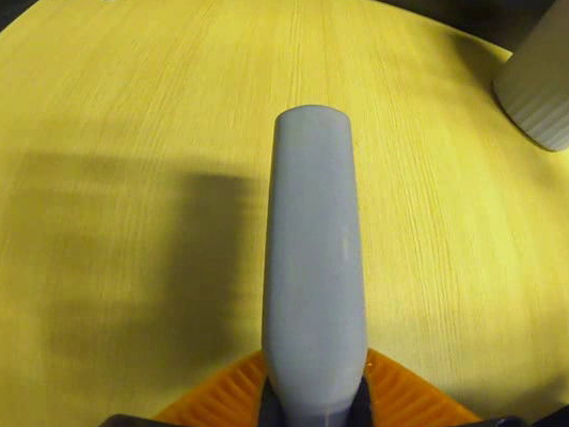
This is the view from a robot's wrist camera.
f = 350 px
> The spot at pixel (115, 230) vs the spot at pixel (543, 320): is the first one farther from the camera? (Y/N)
N
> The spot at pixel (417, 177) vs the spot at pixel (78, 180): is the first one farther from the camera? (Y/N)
Y
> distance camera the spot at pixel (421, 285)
0.265m
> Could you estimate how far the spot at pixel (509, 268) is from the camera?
0.292m
